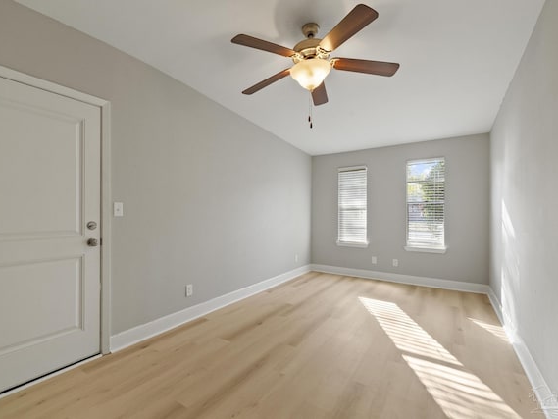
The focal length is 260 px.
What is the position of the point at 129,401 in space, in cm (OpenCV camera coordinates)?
(-96, 123, 166)

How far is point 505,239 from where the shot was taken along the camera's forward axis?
2972 mm

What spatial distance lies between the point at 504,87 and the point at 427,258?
2799 mm

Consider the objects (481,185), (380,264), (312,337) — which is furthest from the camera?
(380,264)

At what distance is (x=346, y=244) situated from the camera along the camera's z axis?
5405 millimetres

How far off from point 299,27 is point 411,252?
4.18 m

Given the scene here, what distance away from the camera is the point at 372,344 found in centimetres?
250

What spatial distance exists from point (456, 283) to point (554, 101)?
11.8 feet

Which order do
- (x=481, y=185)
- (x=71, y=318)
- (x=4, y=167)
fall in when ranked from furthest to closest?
(x=481, y=185) > (x=71, y=318) > (x=4, y=167)

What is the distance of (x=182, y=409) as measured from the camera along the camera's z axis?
1607mm

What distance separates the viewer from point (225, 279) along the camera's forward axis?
344cm

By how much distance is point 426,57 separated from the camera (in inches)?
93.5

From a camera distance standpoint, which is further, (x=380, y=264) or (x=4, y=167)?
(x=380, y=264)

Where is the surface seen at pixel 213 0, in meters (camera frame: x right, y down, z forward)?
(-0.44, -1.39, 1.75)

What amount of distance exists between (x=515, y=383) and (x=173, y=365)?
2.54m

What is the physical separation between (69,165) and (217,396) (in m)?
2.02

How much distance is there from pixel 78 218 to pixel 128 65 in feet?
4.74

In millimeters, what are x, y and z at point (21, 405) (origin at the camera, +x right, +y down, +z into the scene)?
(-1602, 1218, 1580)

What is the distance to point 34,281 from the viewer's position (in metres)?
1.83

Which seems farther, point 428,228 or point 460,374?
point 428,228

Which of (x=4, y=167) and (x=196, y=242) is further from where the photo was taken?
(x=196, y=242)

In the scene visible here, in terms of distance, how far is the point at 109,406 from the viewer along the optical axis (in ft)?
5.27

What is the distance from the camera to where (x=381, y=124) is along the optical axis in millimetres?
3954
